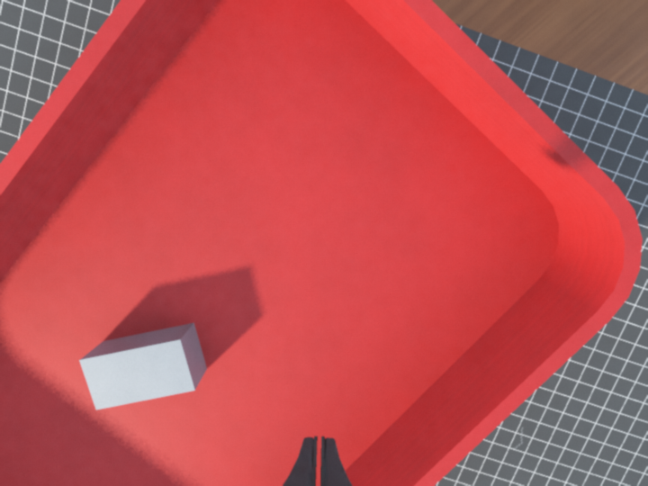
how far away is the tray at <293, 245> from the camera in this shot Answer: 18.3 centimeters
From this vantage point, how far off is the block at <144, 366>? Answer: 17.3 centimeters
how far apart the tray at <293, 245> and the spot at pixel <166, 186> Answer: 5.7 centimeters
